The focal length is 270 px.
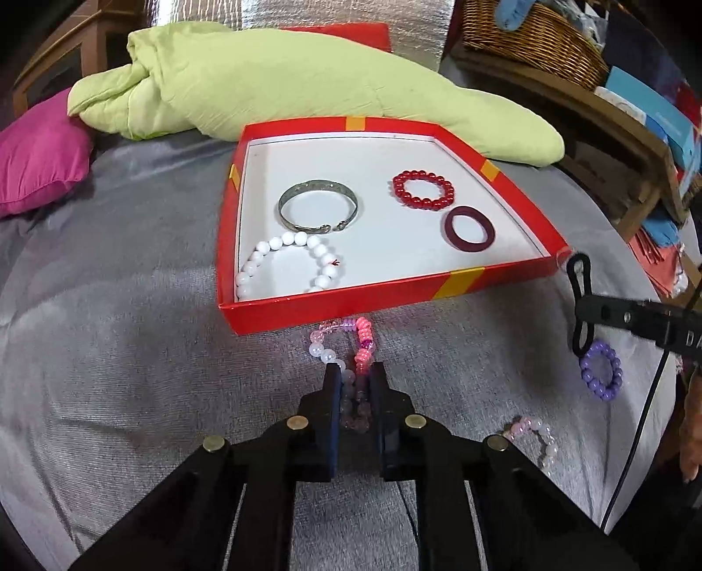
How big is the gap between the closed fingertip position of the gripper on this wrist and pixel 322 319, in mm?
35

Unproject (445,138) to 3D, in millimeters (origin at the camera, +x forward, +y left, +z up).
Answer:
(306, -131, 226)

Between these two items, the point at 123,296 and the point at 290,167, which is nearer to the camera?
the point at 123,296

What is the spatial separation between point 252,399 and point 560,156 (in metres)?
0.64

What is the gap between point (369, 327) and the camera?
14.6cm

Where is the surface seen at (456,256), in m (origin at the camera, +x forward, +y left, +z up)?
(0.187, -0.078, 0.034)

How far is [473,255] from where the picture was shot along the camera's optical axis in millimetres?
189

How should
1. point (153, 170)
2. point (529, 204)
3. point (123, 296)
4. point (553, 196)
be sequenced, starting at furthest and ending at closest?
point (553, 196), point (153, 170), point (529, 204), point (123, 296)

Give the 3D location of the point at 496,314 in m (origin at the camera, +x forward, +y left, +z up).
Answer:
(0.163, -0.099, -0.008)

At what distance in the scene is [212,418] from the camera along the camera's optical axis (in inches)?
4.35

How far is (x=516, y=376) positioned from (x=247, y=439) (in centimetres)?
15.2

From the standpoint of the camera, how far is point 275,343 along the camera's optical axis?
14.1 cm

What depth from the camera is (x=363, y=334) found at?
142 millimetres

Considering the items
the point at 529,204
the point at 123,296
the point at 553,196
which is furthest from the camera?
the point at 553,196

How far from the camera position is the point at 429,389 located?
5.14 inches

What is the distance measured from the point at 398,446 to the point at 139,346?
0.15 m

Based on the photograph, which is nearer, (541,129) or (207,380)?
(207,380)

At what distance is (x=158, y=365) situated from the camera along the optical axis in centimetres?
12.1

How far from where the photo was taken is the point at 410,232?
0.20 metres

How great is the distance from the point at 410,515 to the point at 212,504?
91mm

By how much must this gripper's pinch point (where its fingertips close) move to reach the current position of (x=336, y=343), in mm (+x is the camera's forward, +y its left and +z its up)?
(13, 7, 12)

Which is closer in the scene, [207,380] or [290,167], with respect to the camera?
[207,380]

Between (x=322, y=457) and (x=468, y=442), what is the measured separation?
4.6 centimetres

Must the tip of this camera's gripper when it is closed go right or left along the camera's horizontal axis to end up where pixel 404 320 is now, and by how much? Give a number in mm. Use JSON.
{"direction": "right", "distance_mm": 32}

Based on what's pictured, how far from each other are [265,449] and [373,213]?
18.4 centimetres

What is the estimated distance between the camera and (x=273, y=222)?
0.632 ft

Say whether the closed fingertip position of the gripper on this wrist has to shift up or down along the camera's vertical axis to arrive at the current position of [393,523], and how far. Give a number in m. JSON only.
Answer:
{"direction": "down", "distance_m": 0.065}
